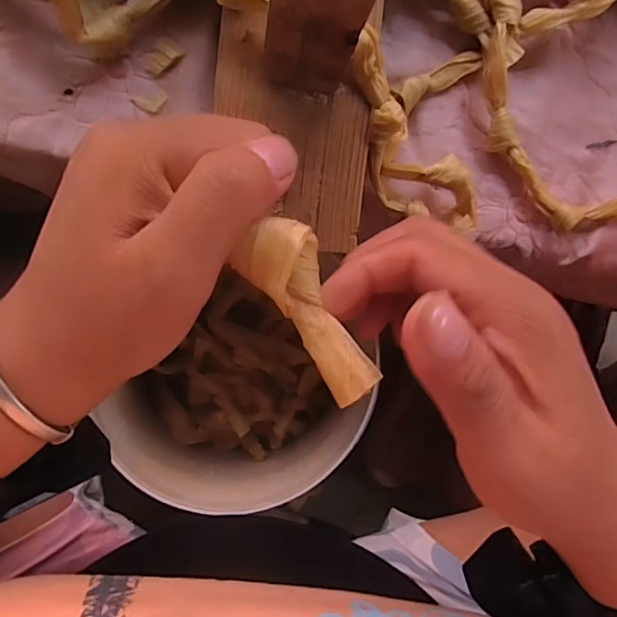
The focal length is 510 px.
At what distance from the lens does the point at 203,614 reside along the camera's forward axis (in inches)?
6.98

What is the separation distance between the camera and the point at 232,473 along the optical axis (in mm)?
502

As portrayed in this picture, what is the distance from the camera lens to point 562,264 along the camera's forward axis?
1.134 ft

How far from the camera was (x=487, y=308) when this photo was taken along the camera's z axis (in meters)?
0.168

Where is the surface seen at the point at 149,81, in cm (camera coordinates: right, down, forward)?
(-9.5, -13.5, 30.7)

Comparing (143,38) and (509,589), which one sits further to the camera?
(143,38)

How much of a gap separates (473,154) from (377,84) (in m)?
0.088

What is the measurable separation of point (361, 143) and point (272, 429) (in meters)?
0.344

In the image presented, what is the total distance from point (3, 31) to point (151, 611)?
0.313 m

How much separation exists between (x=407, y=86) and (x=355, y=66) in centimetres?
4.6

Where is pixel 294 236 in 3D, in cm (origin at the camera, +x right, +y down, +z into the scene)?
(-0.4, -2.1, 15.3)

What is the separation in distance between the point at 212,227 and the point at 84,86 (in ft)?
0.720

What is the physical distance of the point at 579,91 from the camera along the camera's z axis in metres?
0.341

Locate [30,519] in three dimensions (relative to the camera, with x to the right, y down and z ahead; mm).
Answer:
(-173, 131, 320)

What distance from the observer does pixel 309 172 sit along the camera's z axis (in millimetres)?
288

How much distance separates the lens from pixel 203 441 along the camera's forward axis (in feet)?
1.792

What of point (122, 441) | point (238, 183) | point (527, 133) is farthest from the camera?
point (122, 441)

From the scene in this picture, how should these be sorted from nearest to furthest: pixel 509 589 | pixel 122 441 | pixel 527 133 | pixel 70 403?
pixel 70 403 < pixel 509 589 < pixel 527 133 < pixel 122 441

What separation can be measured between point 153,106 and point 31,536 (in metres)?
0.269

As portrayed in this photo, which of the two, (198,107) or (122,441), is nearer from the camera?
(198,107)

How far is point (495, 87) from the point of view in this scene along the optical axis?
307 mm

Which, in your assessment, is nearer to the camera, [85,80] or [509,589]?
[509,589]

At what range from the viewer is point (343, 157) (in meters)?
0.289
